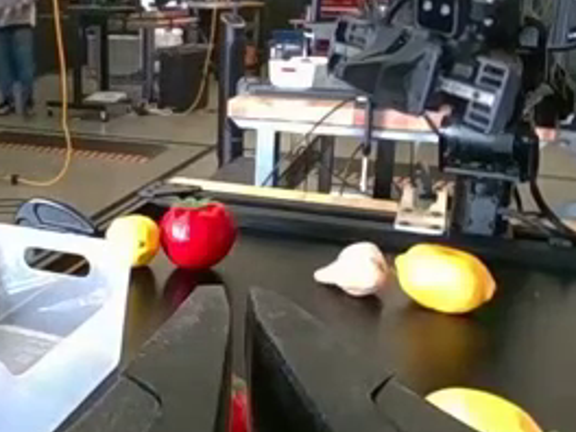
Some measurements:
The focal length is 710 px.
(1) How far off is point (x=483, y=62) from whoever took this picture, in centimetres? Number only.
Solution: 56.9
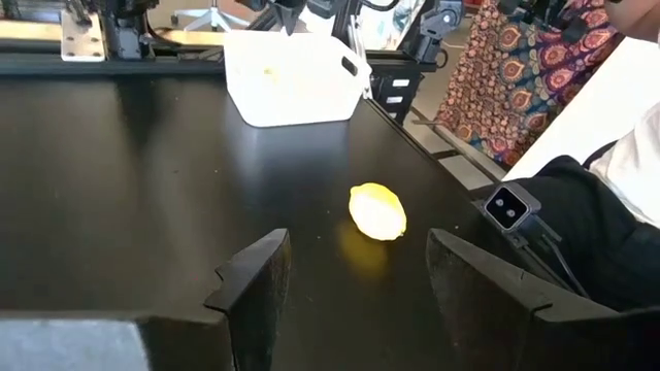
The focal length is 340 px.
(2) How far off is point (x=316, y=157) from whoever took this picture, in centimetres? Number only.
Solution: 44.5
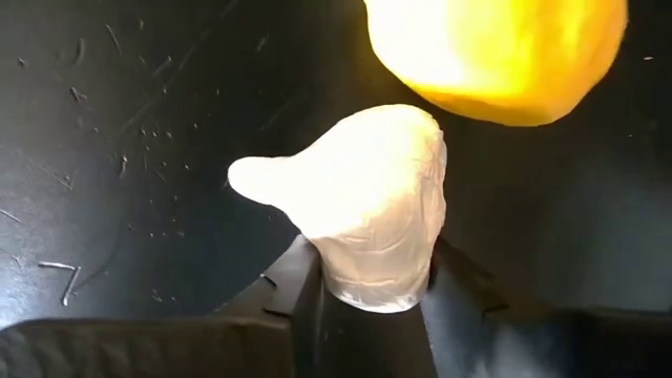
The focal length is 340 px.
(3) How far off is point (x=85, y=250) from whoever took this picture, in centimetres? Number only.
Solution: 12.8
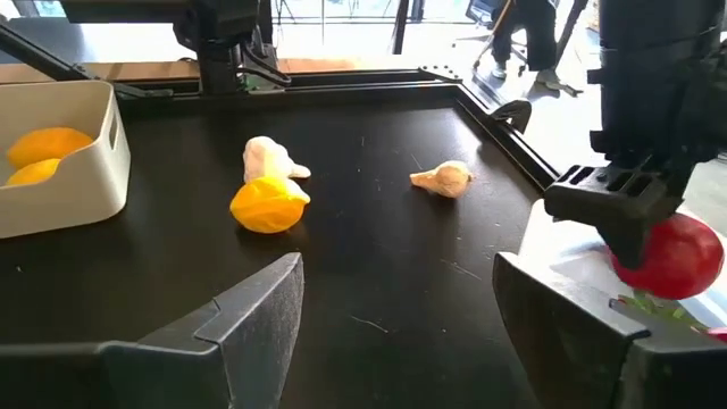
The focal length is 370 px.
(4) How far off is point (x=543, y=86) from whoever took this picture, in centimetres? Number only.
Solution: 286.7
